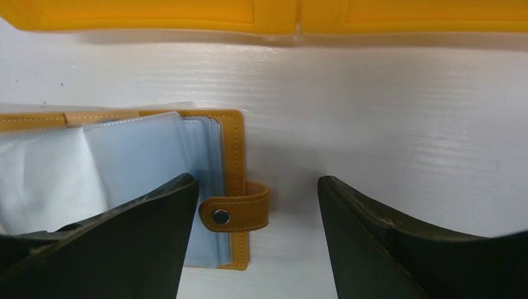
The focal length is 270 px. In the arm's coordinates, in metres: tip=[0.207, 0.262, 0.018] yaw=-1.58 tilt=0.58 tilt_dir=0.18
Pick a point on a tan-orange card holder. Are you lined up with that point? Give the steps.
Tan-orange card holder: pixel (245, 202)
Where the gripper would land: (259, 175)
Error right in the image ≈ -0.005 m
Error up in the image ≈ -0.008 m
Image right, in the arm's axes = (cos(yaw), sin(yaw)) = (cos(-1.58), sin(-1.58)) = (-0.009, -1.000)
Image up, in the arm's axes = (-sin(yaw), cos(yaw)) = (1.000, -0.009)
Move = error right * image right + error up * image up = -0.005 * (-0.009, -1.000) + (-0.008) * (1.000, -0.009) = (-0.008, 0.005) m
Goal = tip + move = (0.207, 0.262) + (-0.008, 0.005) = (0.199, 0.267) m
Length of the move = sqrt((-0.008)^2 + 0.005^2) = 0.009 m
Lined up (within 0.02 m)? 0.009 < 0.02, so yes
